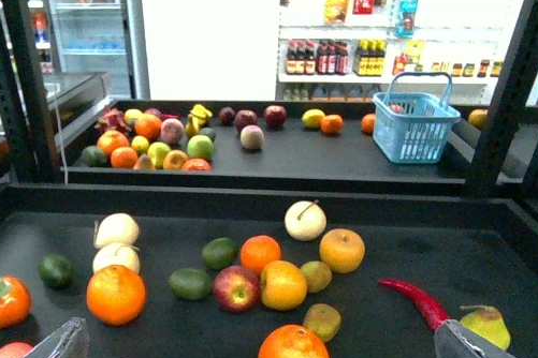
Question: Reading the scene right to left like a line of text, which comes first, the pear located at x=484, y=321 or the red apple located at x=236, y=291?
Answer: the pear

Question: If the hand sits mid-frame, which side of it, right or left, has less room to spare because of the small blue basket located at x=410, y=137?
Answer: right

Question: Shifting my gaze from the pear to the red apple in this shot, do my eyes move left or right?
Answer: left

